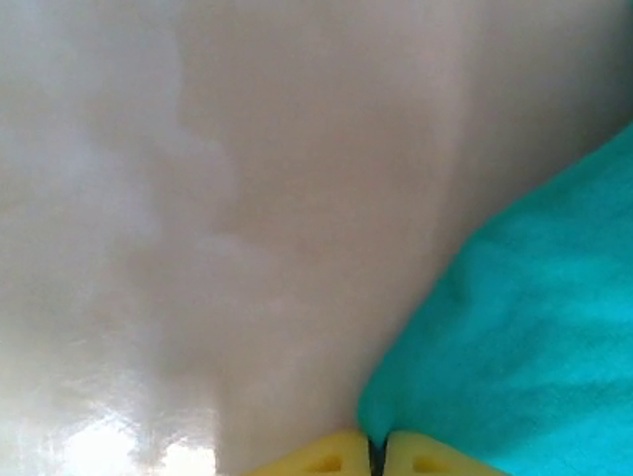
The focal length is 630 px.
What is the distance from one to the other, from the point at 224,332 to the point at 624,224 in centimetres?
5.4

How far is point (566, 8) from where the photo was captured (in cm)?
7.2

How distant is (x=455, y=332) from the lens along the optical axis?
84mm

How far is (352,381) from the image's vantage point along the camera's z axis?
0.09m

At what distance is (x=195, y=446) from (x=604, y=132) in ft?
0.23

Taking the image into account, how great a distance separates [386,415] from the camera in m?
0.09

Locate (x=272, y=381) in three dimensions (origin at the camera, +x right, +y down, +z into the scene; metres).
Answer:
(-0.006, 0.020, 0.089)

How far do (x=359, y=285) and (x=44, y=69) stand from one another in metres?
0.04

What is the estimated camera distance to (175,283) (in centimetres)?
8.3

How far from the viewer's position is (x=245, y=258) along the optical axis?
82 mm

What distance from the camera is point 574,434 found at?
88 millimetres

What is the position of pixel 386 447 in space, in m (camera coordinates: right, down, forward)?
(0.009, 0.028, 0.085)

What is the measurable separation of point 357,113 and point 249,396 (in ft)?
0.14

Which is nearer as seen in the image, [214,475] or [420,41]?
[420,41]

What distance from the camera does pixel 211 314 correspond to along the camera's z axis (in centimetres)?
8.5

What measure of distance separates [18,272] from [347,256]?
0.04m

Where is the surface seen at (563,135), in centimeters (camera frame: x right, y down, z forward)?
(3.1, -1.3, 7.7)

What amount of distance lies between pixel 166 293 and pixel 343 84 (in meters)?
0.04

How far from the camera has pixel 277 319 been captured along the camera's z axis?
0.09 metres
